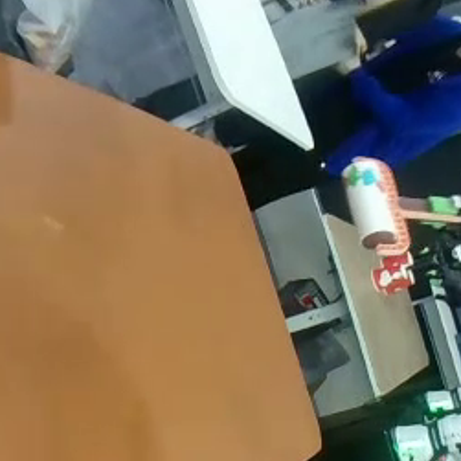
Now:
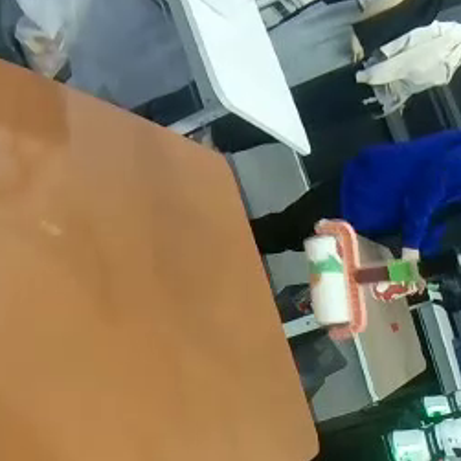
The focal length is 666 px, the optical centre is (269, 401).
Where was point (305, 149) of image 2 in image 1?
[308, 144]
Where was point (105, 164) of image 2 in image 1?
[107, 158]
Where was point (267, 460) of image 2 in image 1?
[269, 454]
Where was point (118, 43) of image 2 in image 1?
[120, 37]
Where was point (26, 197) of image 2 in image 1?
[27, 191]
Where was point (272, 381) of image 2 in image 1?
[275, 376]
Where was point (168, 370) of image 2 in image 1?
[169, 364]
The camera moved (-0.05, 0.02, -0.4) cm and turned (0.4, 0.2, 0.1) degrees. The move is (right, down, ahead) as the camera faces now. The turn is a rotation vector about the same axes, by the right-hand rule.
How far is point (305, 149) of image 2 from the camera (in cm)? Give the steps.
In image 1: (308, 144)
Lens distortion: too large to triangulate
Depth ≈ 155.3 cm
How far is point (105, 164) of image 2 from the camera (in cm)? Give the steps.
In image 1: (107, 158)
Lens distortion: too large to triangulate
Depth ≈ 78.7 cm
